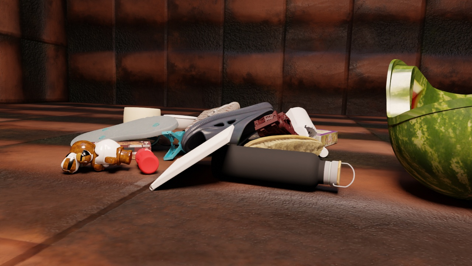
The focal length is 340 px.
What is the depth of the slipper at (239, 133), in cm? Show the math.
Edge pixels: (183, 135), (272, 113)
Actual size across the view ≈ 22.5 cm
Size in pixels = sqrt((272 - 183)^2 + (135 - 113)^2) = 92 px
Depth = focal length * actual size / size in pixels = 340 * 22.5 / 92 = 83.2 cm
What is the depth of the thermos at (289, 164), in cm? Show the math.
Edge pixels: (211, 159), (341, 173)
Actual size across the view ≈ 21.7 cm
Size in pixels = sqrt((341 - 211)^2 + (173 - 159)^2) = 131 px
Depth = focal length * actual size / size in pixels = 340 * 21.7 / 131 = 56.3 cm
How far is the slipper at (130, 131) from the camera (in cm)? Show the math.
Edge pixels: (71, 141), (177, 122)
Actual size across the view ≈ 27.0 cm
Size in pixels = sqrt((177 - 71)^2 + (141 - 122)^2) = 108 px
Depth = focal length * actual size / size in pixels = 340 * 27.0 / 108 = 85.0 cm
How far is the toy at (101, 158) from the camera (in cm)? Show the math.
Edge pixels: (61, 162), (132, 156)
Actual size across the view ≈ 13.1 cm
Size in pixels = sqrt((132 - 61)^2 + (162 - 156)^2) = 71 px
Depth = focal length * actual size / size in pixels = 340 * 13.1 / 71 = 62.7 cm
